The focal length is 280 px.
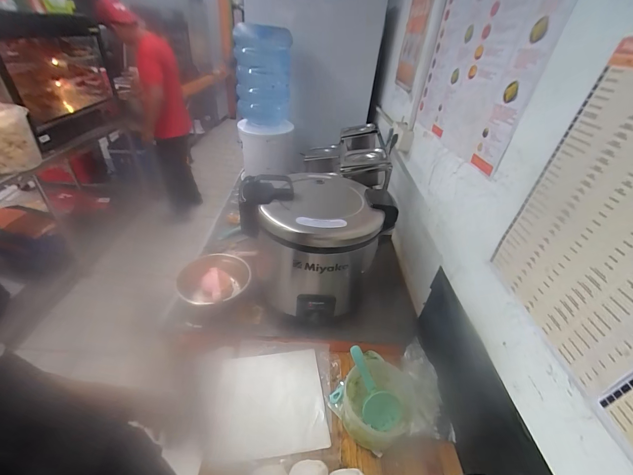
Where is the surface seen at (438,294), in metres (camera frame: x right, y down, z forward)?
(0.366, 0.171, 0.842)

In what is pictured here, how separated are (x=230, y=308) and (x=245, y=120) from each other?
881mm

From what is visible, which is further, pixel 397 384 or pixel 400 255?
pixel 400 255

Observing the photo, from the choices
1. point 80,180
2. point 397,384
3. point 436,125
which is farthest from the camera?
point 80,180

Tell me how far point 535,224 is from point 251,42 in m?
1.182

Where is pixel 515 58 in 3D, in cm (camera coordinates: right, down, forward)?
(40.2, -36.2, 57.0)

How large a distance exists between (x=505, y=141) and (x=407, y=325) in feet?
1.875

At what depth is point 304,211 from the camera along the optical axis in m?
0.781

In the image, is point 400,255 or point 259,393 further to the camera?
point 400,255

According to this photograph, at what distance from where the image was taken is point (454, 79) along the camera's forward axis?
0.803 m

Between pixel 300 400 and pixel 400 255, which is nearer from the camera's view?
pixel 300 400

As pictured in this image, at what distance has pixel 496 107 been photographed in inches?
24.08

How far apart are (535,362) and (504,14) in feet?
2.285

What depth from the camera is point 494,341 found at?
574mm

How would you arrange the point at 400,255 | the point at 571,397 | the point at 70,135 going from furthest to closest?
the point at 70,135, the point at 400,255, the point at 571,397

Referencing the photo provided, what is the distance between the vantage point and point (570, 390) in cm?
42.1

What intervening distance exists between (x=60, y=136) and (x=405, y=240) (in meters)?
1.901

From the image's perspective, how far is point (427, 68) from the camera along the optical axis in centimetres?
96.1

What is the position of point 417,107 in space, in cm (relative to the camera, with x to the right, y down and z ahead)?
(37.1, -47.8, 103.4)

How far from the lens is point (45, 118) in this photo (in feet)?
5.133

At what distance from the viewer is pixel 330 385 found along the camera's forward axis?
2.538 feet

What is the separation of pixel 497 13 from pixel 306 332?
911 millimetres

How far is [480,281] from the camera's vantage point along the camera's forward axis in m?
0.640
